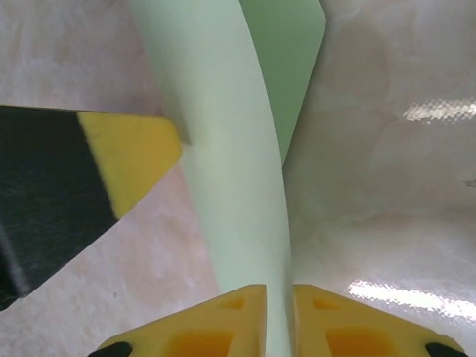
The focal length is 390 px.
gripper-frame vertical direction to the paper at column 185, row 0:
up
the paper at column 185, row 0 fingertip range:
12.8 centimeters
